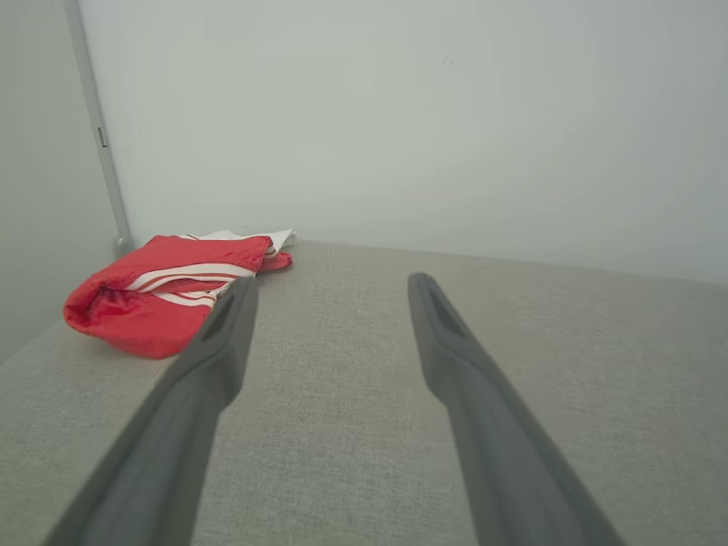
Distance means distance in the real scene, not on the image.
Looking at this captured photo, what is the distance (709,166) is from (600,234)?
0.626ft

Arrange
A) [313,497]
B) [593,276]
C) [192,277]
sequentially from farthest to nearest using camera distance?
[593,276] → [192,277] → [313,497]

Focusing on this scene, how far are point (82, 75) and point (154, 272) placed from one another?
0.555 metres

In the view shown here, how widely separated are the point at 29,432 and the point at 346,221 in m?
0.558

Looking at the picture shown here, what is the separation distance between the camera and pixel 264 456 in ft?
0.797

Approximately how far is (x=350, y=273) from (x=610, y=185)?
0.486m

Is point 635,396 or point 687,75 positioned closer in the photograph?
point 635,396

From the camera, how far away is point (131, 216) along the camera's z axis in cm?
79.8

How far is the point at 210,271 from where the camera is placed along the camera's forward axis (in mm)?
377

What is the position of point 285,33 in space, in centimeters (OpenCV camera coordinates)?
(-12.8, -39.1, 59.5)

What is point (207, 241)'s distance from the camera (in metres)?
0.416

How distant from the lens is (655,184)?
2.051 feet

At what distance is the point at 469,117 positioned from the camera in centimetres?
61.8

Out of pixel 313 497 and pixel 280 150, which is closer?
pixel 313 497

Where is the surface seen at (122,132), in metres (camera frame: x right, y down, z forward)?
(-0.473, -0.275, 0.709)

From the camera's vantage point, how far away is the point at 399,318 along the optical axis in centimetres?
37.0

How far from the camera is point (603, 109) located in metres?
0.588

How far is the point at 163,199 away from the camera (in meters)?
0.767

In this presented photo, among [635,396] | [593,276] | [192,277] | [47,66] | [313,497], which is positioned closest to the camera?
[313,497]

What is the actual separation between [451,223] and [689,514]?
533 mm

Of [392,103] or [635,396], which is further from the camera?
[392,103]

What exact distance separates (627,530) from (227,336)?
25.8cm

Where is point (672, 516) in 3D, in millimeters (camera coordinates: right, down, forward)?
(180, 142, 221)
